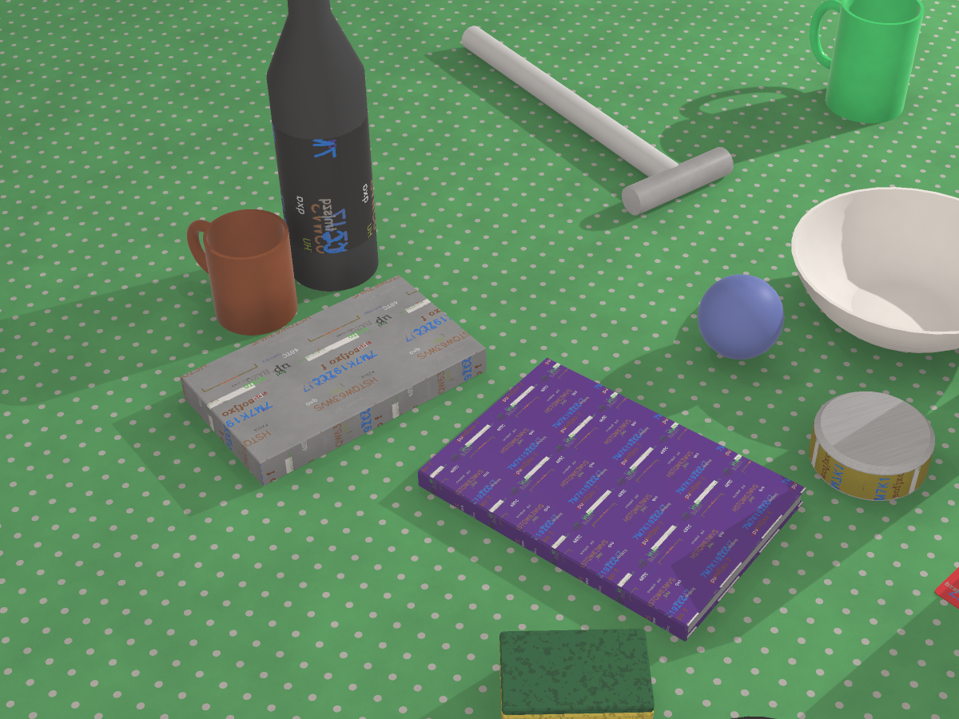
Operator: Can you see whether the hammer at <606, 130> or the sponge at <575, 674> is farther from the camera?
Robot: hammer
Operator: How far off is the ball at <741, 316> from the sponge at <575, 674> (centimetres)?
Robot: 35
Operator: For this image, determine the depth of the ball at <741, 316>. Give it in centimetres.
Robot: 109
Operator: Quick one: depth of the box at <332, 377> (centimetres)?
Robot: 109
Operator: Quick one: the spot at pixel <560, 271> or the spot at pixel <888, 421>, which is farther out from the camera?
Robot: spot at pixel <560, 271>
